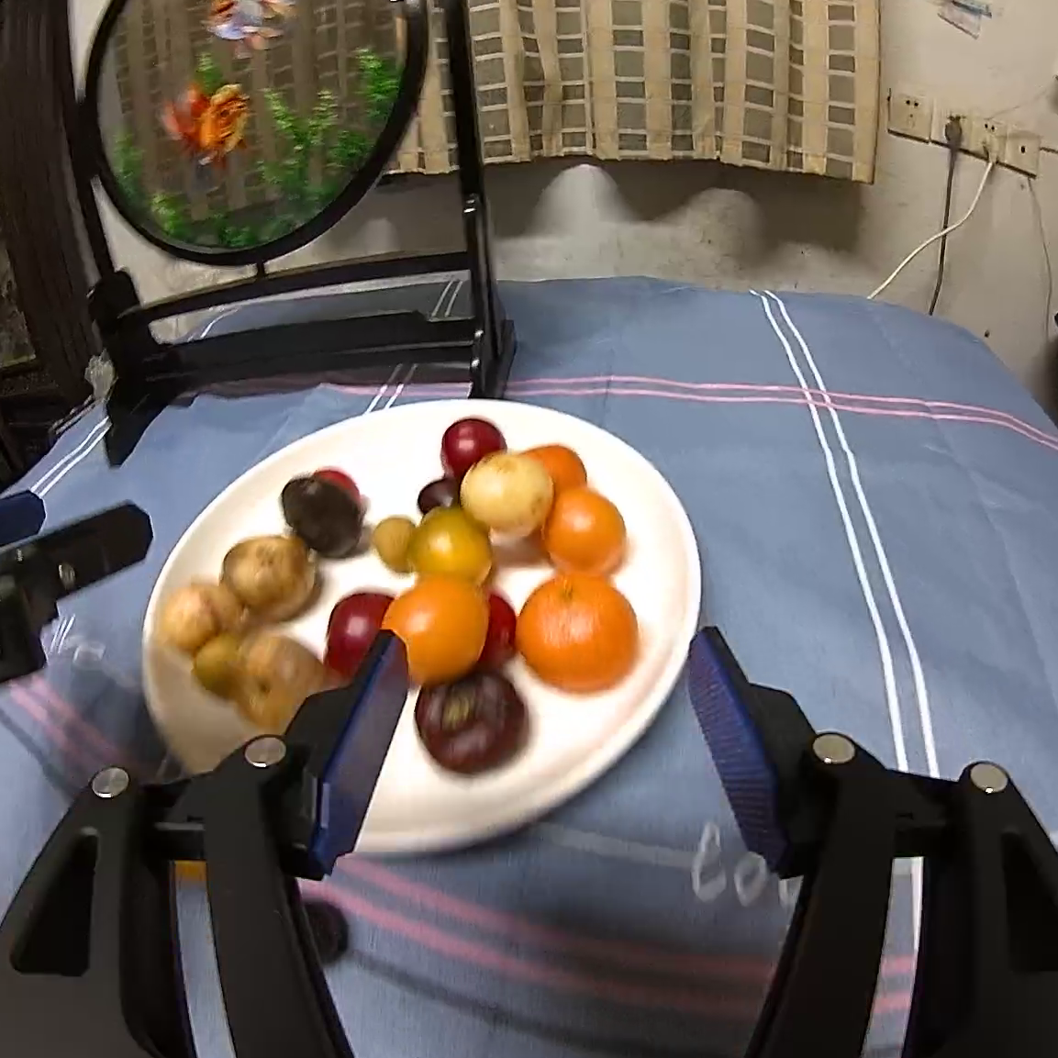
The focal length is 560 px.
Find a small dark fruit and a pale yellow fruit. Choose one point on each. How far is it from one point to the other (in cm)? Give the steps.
Small dark fruit: pixel (327, 930), depth ≈ 14.1 cm
Pale yellow fruit: pixel (508, 495), depth ≈ 22.9 cm
Gap across the image ≈ 16.3 cm
Depth gap = 22.9 - 14.1 = 8.8 cm
Total distance = sqrt(gap across the image^2 + depth gap^2) = sqrt(16.3^2 + 8.8^2) = 18.5 cm
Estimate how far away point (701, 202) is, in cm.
85.1
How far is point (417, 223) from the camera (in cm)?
95.6
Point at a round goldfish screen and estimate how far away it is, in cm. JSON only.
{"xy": [256, 82], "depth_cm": 26.4}
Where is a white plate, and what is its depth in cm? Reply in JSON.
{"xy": [655, 485], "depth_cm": 26.2}
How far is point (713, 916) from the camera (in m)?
0.140
